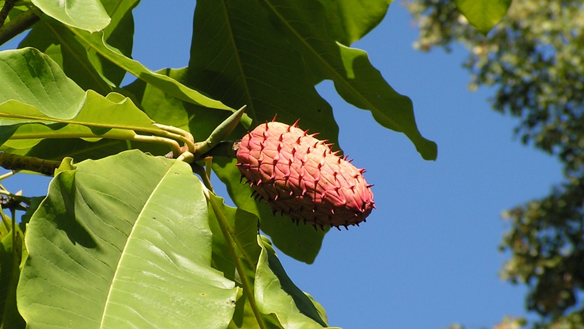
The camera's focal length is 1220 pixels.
The distance between the lens and the twig at (x=20, y=162) is 881 millimeters.
The span of the spiky fruit at (x=303, y=177) from edge to edge is 58 millimeters.
At full length, the spiky fruit at (x=303, y=177) measures close to 102 millimeters.
